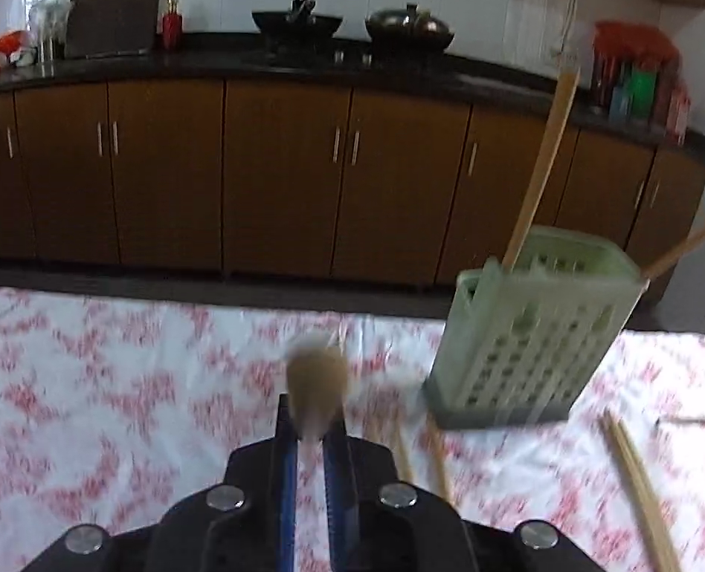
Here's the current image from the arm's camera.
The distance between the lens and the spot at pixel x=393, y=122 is 1.32m.
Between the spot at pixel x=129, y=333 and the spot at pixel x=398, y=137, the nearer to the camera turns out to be the spot at pixel x=129, y=333.
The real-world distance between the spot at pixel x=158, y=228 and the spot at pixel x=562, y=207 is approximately 1.42m.
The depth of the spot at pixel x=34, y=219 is 1.35m.
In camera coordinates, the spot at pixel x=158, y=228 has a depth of 1.44m.
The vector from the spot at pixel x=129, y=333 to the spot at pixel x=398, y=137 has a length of 1.16m.
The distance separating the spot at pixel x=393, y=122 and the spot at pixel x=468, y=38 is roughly 0.77m.
